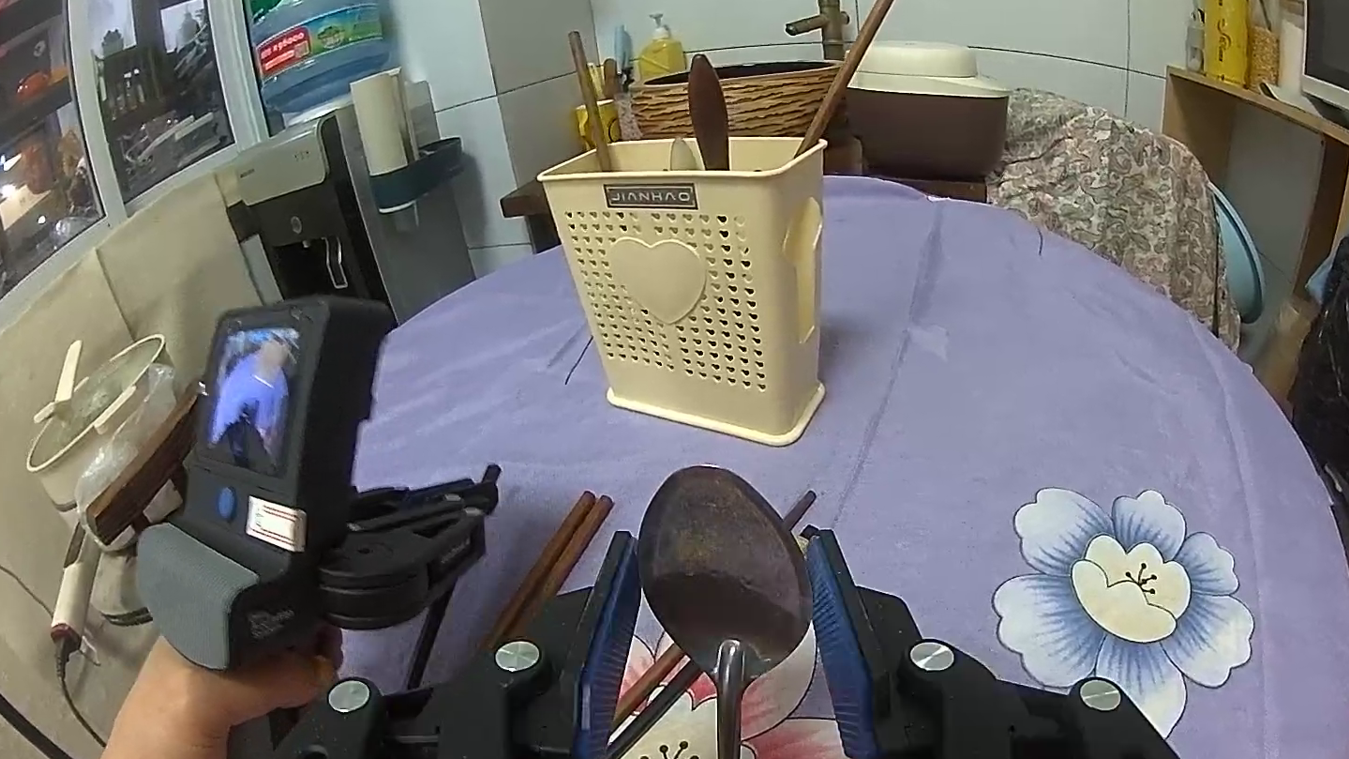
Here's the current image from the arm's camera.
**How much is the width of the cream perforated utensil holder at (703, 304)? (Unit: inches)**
5.4in

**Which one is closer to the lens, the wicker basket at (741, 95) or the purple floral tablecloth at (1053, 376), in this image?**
the purple floral tablecloth

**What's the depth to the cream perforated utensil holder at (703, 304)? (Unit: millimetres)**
285mm

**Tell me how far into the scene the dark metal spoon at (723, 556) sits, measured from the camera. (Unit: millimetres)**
107mm

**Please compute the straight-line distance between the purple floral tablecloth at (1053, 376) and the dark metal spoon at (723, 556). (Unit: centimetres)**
31.7cm

